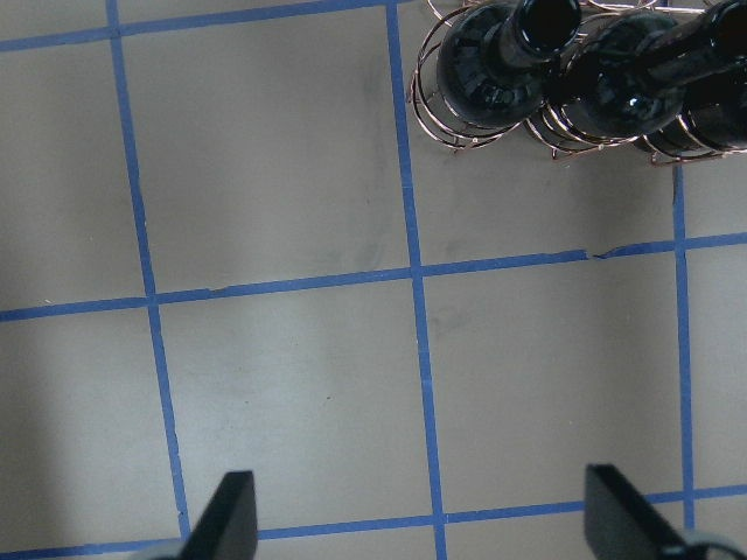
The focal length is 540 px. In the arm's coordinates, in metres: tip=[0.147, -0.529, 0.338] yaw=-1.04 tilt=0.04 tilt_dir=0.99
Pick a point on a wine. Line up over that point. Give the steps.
Wine: pixel (496, 55)
Going straight down, the gripper lands at: (397, 324)
Error right in the picture ≈ 0.050 m
Error up in the picture ≈ 0.169 m
Picture right, in the arm's axes = (cos(yaw), sin(yaw)) = (cos(-1.04), sin(-1.04)) = (0.506, -0.862)
Picture up, in the arm's axes = (-sin(yaw), cos(yaw)) = (0.862, 0.506)
Move = error right × picture right + error up × picture up = 0.050 × (0.506, -0.862) + 0.169 × (0.862, 0.506) = (0.171, 0.042) m
New position = tip + move = (0.147, -0.529) + (0.171, 0.042) = (0.318, -0.487) m
Distance to move = √(0.171² + 0.042²) = 0.176 m
Lined up before the move (within 0.02 m)? 0.176 ≥ 0.02, so no
